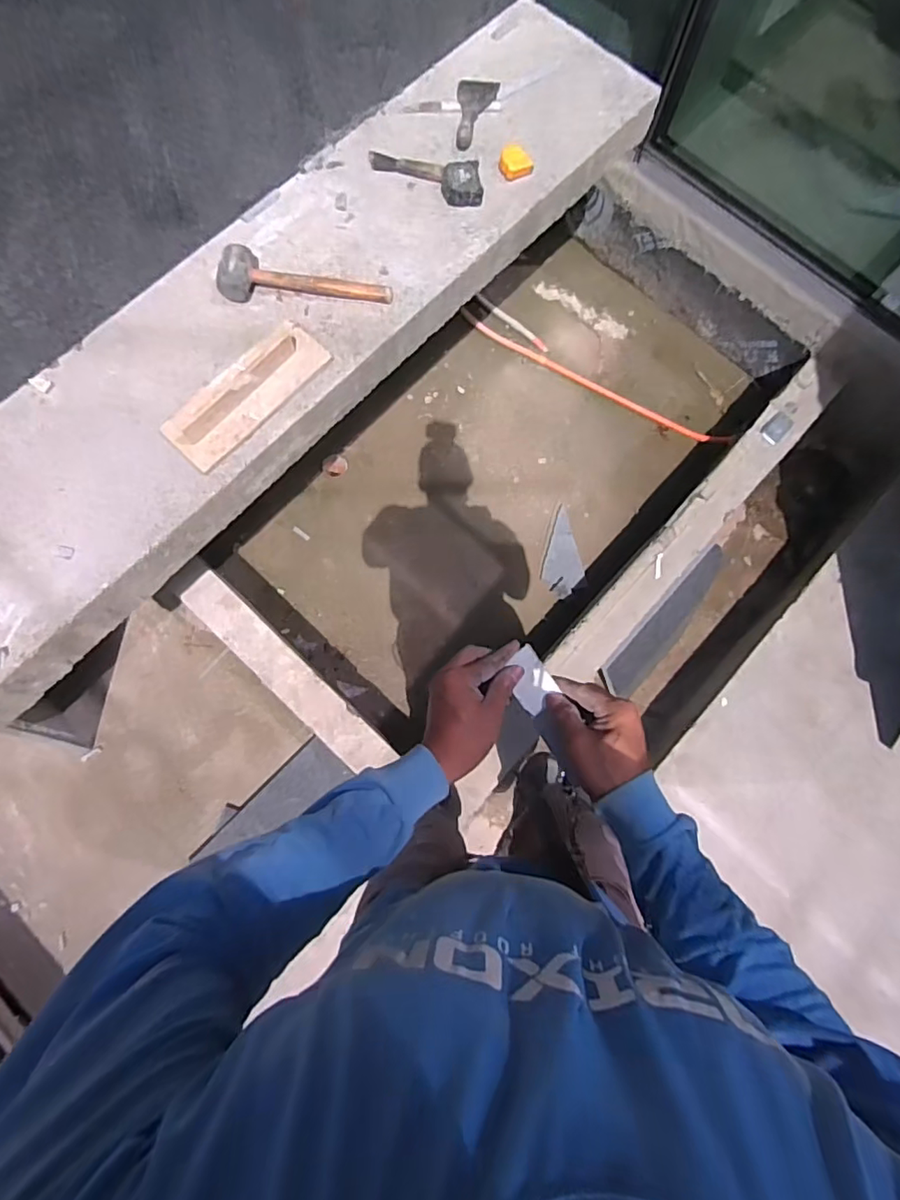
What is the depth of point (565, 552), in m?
1.77
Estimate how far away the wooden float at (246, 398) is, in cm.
104.9
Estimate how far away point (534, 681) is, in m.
0.54
